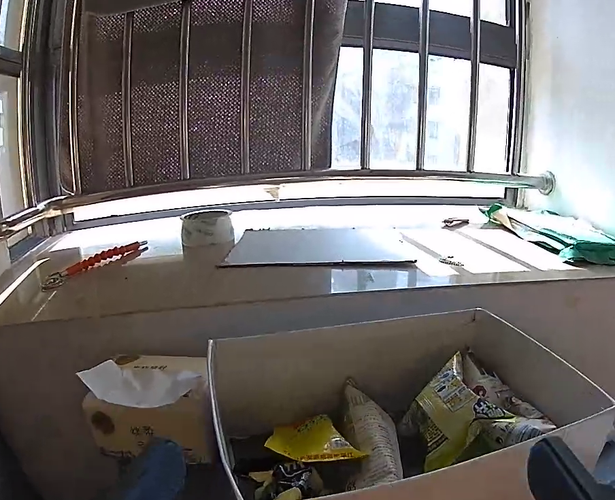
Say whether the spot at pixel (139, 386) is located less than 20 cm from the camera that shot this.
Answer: no
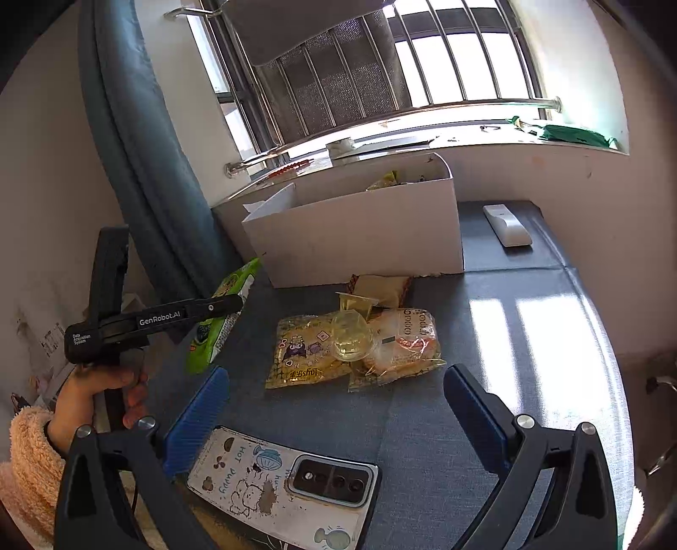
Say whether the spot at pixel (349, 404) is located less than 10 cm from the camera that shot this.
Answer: no
